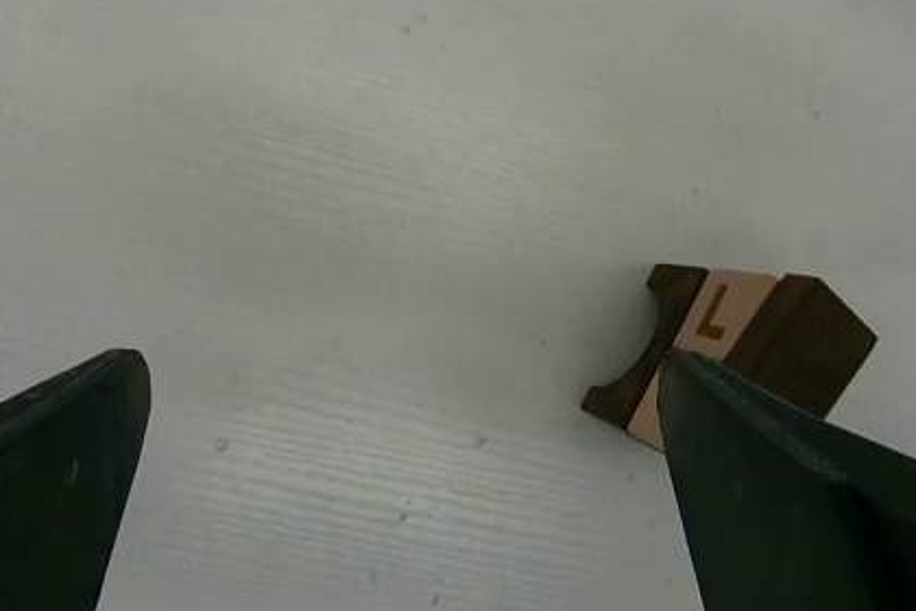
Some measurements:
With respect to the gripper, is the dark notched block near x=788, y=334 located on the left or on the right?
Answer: right
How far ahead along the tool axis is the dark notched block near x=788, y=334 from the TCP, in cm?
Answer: ~6.2 centimetres
